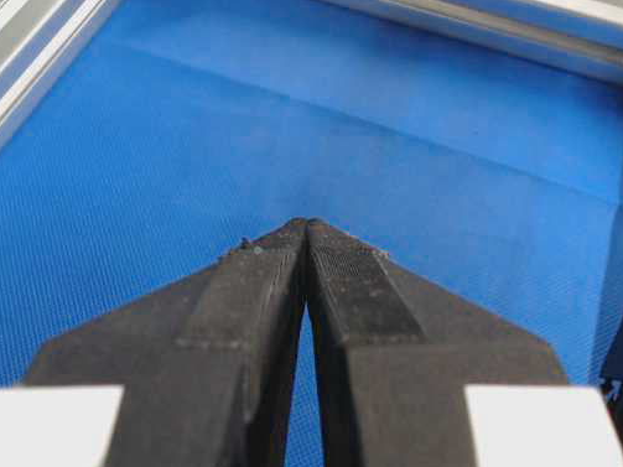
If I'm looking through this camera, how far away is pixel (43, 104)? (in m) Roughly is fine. 0.28 m
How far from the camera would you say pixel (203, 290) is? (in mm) 99 mm
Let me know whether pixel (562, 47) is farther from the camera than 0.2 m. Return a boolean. true
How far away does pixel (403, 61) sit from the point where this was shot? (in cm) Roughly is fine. 31 cm
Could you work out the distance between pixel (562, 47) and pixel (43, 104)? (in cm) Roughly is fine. 19 cm
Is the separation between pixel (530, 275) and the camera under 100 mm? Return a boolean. false
